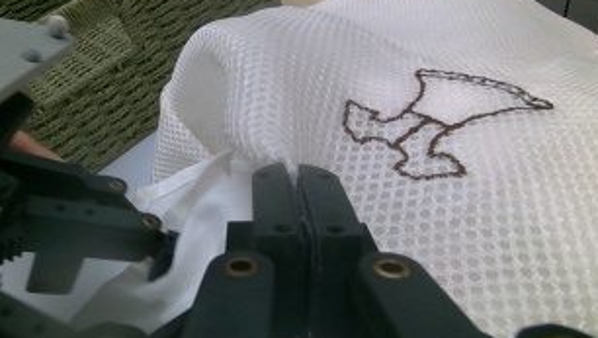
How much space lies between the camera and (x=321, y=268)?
0.257ft

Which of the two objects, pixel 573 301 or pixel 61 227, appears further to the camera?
pixel 61 227

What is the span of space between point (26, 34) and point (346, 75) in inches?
4.61

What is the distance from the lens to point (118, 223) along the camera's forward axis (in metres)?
0.15

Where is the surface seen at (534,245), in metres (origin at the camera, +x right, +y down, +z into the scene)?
(0.068, 0.022, 0.131)

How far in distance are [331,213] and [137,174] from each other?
10.69 inches

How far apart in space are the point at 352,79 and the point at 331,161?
0.140 ft

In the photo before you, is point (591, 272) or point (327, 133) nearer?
point (591, 272)

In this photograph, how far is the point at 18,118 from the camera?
0.11 m

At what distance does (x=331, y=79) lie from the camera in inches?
6.87

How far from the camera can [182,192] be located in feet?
0.53

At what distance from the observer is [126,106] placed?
0.32 metres

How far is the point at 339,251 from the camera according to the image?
7.9 cm

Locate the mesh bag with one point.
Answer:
(475, 69)

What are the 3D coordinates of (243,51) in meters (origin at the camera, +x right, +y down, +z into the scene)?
(-0.021, -0.044, 0.158)

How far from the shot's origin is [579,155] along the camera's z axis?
0.557 feet

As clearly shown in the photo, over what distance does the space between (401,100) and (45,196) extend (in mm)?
146
